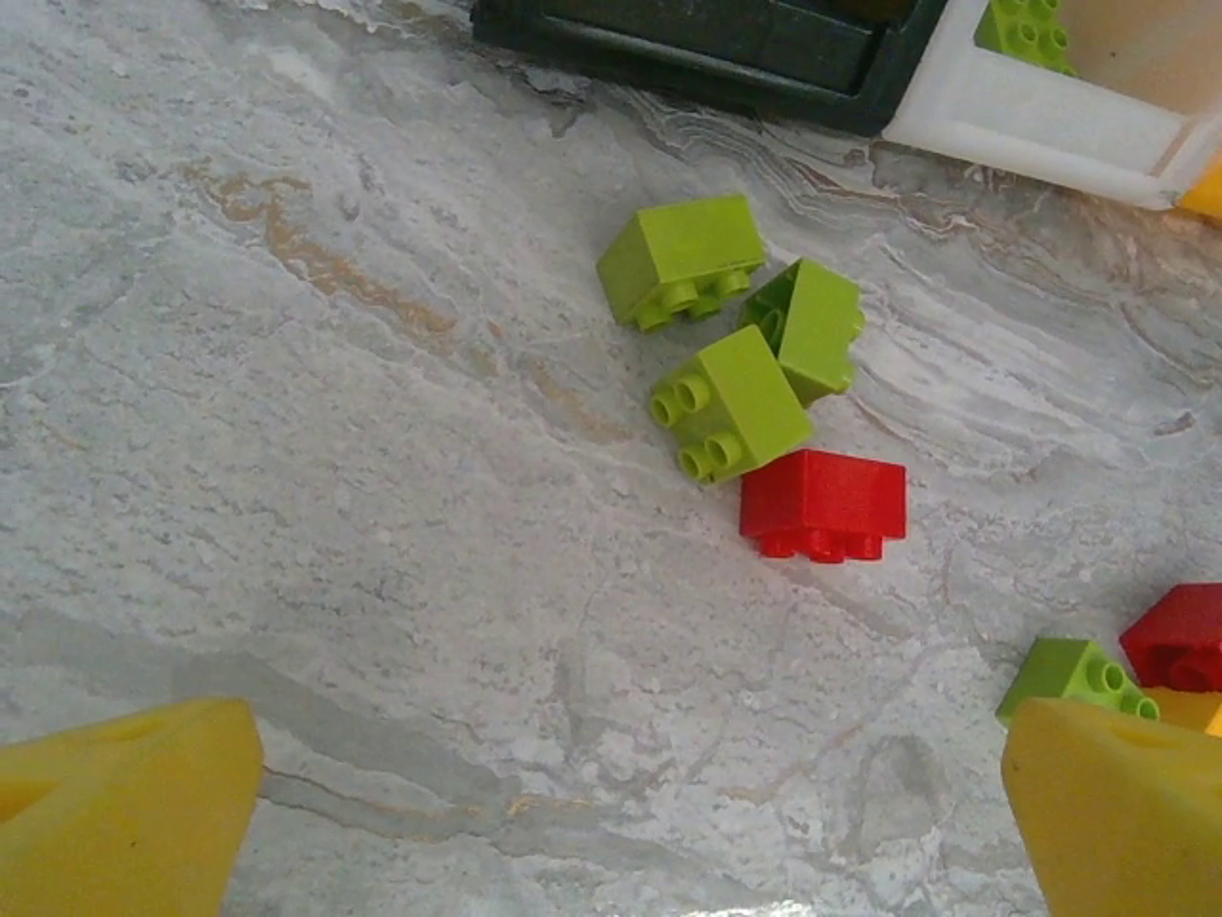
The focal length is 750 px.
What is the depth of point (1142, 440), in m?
0.272
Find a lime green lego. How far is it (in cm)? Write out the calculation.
Pixel: (680, 258)
Opposite edges: (602, 281), (761, 242)
Size in pixels = sqrt((761 - 602)^2 + (281 - 242)^2) = 164 px
True size: about 4.3 cm
Depth = focal length * true size / size in pixels = 750 * 4.3 / 164 = 19.7 cm
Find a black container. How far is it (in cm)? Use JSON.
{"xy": [829, 62], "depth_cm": 20.3}
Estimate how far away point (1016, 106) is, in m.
0.222
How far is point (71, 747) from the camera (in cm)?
7.5
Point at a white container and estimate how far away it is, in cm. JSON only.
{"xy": [1131, 132], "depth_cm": 23.8}
